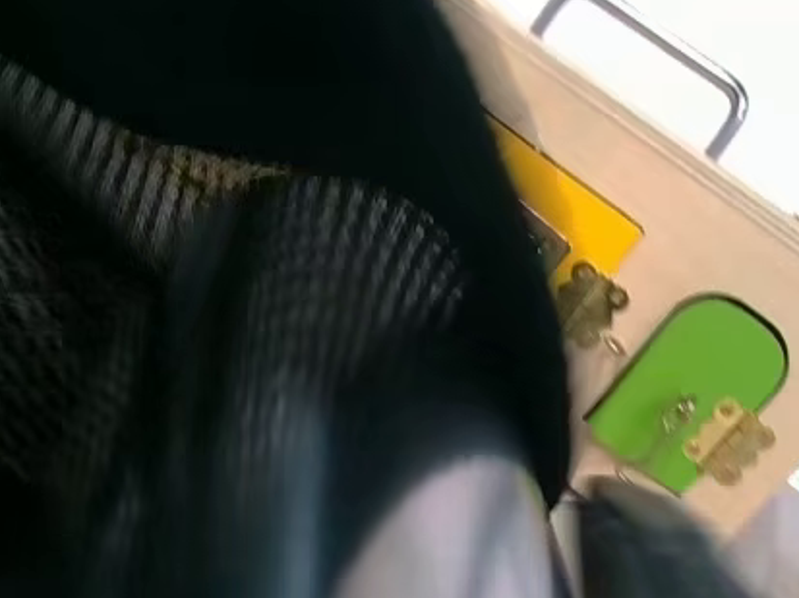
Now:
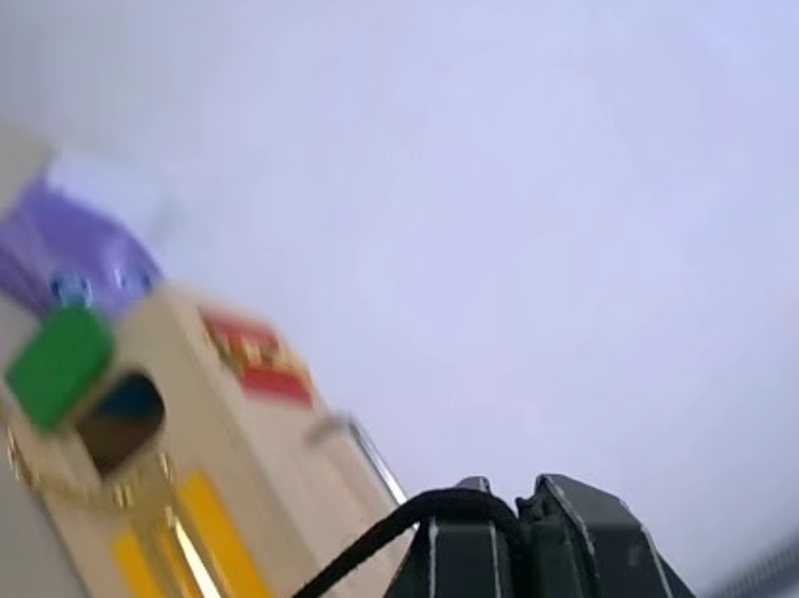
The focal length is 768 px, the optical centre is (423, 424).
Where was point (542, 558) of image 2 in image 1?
on the gripper
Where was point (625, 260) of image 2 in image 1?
out of view
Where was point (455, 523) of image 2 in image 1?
on the gripper
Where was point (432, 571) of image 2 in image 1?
on the gripper
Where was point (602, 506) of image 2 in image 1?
on the gripper
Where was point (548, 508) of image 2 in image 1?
on the gripper
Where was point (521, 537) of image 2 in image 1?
on the gripper
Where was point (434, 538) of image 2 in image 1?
on the gripper
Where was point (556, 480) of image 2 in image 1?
on the gripper
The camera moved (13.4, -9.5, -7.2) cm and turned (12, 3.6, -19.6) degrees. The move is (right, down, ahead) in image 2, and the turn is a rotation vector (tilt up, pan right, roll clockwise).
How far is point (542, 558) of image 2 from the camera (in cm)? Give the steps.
Match in image 1: it moves with the camera, so can't triangulate
Depth ~ 7.7 cm
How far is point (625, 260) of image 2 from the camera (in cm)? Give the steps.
Match in image 1: out of view, so can't triangulate
Depth ~ 63.3 cm
